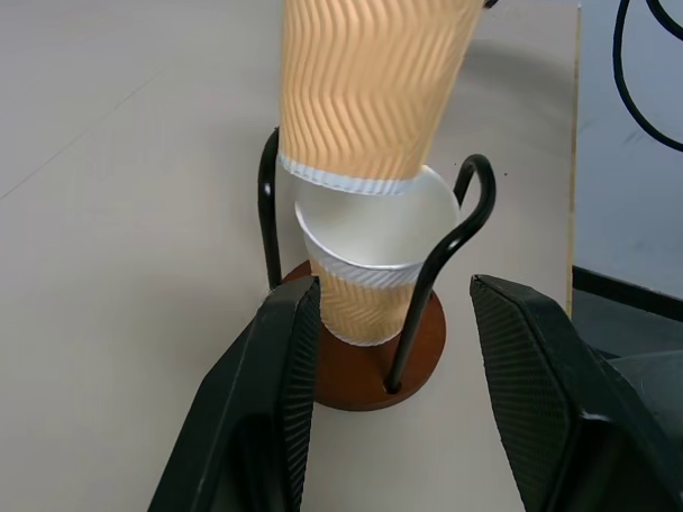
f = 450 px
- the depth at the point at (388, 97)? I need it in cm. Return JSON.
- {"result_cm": 12.7}
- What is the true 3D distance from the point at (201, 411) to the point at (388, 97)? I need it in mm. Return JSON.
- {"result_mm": 99}
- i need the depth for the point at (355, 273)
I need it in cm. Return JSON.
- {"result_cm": 17.3}
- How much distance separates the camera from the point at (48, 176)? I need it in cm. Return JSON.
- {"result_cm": 32.8}
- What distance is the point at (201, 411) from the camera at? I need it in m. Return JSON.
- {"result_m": 0.064}
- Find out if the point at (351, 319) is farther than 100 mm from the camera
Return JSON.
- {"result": true}
